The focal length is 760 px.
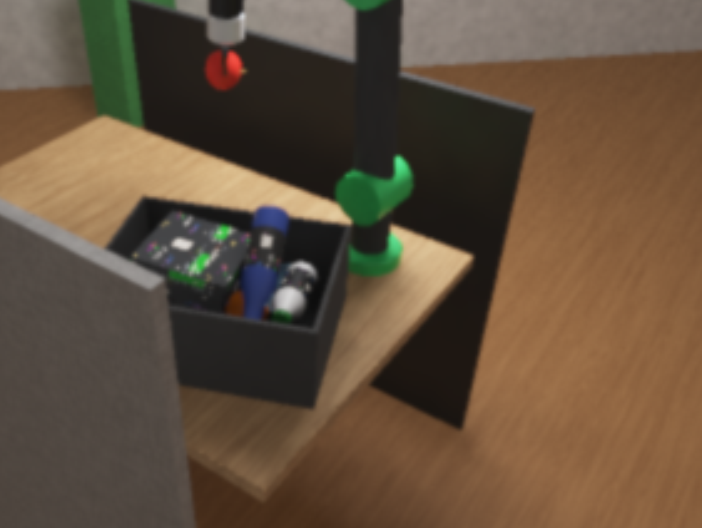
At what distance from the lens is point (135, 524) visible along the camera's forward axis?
0.99 m

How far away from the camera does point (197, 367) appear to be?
1.23 m

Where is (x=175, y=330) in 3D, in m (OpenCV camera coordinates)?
(-0.281, 0.105, 1.192)

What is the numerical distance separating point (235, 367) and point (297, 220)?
1.020 ft

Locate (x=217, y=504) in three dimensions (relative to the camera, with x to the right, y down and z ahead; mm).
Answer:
(-337, 603, 1874)

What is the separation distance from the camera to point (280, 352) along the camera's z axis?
1.18 m

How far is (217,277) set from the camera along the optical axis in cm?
121.7

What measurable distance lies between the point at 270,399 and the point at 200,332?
0.17 meters

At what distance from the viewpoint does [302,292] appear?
1.27 meters

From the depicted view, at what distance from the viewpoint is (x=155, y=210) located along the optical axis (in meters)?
1.43

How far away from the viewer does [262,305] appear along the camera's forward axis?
4.046 ft

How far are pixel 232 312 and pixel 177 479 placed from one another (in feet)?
1.46

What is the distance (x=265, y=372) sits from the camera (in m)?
1.21

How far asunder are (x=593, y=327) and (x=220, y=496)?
1317mm
